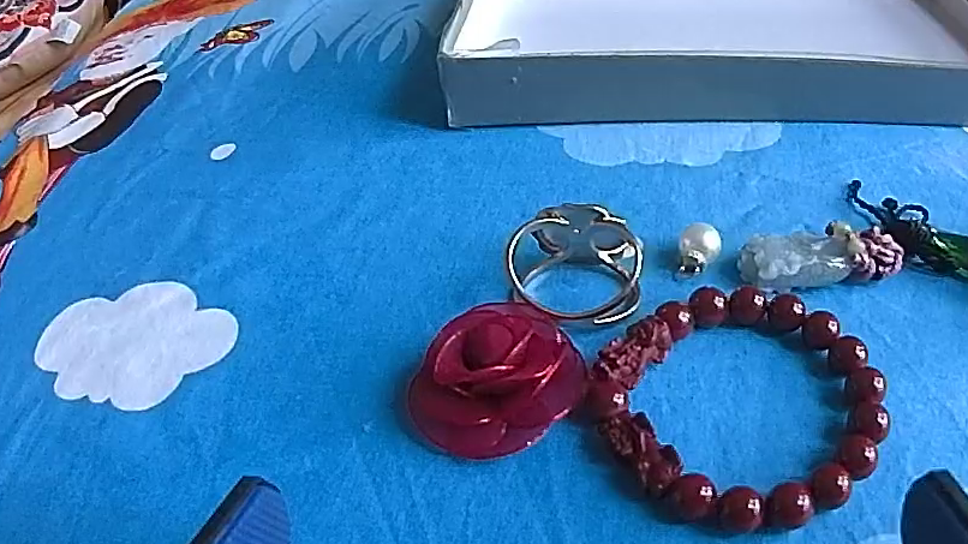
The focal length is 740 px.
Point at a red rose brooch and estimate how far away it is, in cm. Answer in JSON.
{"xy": [502, 372], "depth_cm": 18.2}
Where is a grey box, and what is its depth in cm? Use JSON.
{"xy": [562, 30], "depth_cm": 37.9}
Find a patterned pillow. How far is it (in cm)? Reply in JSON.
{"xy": [9, 30], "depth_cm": 57.0}
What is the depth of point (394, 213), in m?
0.265
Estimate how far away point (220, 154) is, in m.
0.304
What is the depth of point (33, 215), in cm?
27.8
